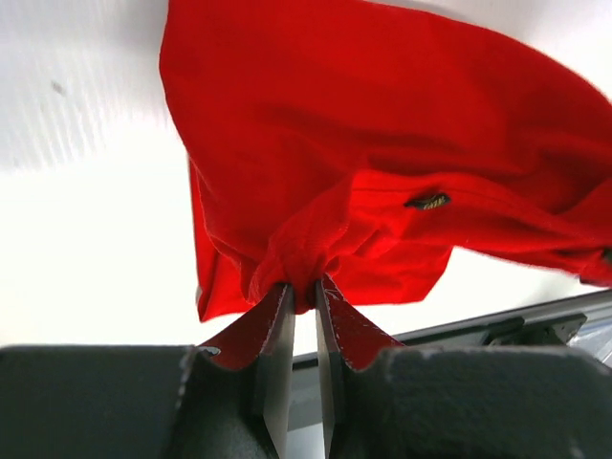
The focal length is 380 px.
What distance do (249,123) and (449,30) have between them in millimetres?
134

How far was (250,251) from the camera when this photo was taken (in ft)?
0.64

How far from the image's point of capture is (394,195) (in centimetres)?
23.6

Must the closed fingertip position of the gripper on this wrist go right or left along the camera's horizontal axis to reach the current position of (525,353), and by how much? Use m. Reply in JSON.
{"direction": "right", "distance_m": 0.021}

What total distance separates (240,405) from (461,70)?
0.24m

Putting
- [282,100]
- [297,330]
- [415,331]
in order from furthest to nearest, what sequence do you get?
[415,331], [297,330], [282,100]

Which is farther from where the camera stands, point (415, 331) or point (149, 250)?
point (415, 331)

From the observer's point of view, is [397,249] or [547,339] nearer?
[397,249]

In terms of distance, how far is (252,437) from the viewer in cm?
6.5

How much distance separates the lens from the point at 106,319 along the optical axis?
0.30 metres

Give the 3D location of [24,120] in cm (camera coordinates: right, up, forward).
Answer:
(-14.6, 6.4, 19.8)

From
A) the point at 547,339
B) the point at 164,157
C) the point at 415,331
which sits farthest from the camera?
the point at 547,339

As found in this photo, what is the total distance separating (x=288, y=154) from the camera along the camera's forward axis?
0.20 meters

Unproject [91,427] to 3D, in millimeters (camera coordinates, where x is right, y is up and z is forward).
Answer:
(-17, -15, 30)

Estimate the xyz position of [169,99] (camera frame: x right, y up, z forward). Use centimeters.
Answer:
(-6.7, 7.2, 19.0)

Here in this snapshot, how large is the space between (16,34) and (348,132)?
167 millimetres

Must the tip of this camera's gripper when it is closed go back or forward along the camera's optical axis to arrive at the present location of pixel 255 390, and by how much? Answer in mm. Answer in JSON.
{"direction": "back", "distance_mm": 94}

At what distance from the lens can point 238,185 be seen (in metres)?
0.20

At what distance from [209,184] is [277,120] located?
49 millimetres

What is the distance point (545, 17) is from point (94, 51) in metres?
0.29

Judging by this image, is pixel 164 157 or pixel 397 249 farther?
pixel 397 249

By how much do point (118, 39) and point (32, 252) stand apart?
147 millimetres

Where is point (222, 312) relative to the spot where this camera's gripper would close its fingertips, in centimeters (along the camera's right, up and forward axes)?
(-6.5, -4.2, 16.8)

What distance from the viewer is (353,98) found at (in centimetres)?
20.9

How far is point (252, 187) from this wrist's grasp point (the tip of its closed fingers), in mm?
77

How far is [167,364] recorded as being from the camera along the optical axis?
0.03 meters

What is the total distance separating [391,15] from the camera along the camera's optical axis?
0.670 ft
